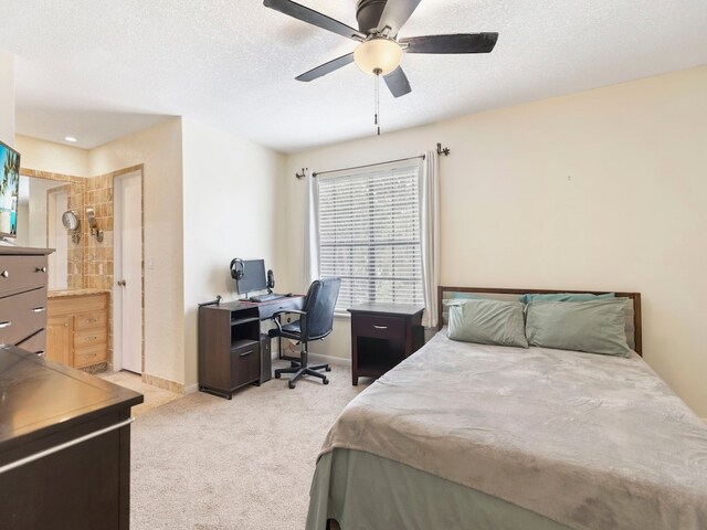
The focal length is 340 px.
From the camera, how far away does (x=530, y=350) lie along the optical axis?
2.42m

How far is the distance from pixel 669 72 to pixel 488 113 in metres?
1.28

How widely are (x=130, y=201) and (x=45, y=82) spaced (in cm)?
143

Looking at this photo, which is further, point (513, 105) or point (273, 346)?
point (273, 346)

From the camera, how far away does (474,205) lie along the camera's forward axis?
3.28 m

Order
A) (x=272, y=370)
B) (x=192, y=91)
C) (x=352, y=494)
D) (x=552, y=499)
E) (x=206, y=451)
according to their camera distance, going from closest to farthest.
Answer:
(x=552, y=499) < (x=352, y=494) < (x=206, y=451) < (x=192, y=91) < (x=272, y=370)

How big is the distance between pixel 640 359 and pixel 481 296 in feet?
3.93

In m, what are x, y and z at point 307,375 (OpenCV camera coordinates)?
(-0.49, 1.18, 3.63)

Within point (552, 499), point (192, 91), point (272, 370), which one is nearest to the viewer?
point (552, 499)

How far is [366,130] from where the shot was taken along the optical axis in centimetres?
363

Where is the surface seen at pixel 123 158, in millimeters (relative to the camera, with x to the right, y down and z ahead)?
(-2522, -1167, 3727)

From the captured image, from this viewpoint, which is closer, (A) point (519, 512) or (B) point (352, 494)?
(A) point (519, 512)

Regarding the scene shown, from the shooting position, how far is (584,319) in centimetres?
242

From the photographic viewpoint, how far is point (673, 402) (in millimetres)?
1537

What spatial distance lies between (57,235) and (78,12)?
3.46 m

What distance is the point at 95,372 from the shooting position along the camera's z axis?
3.82m

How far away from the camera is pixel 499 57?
2305mm

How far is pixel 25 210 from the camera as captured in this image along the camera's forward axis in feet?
13.3

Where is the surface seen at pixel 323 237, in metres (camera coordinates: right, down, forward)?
(-0.37, -0.33, 4.18)

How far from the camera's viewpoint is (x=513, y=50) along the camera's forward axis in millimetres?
2215

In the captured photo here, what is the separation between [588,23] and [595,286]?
189 centimetres

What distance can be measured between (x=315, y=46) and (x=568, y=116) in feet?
7.19

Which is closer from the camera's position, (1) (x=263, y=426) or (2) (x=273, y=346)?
(1) (x=263, y=426)
